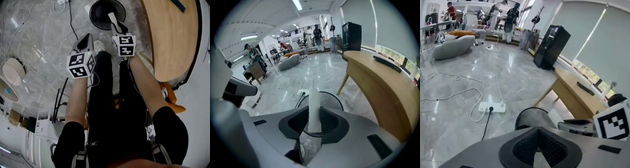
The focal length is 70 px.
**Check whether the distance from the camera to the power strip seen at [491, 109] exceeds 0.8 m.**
Nope.

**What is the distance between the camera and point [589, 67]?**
1.123 m.

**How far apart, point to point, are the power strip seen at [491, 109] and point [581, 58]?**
1.979 m.

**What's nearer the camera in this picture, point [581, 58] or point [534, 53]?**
Point [581, 58].

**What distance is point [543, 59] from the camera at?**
1.486 m.

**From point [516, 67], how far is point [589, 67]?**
1.583 m.

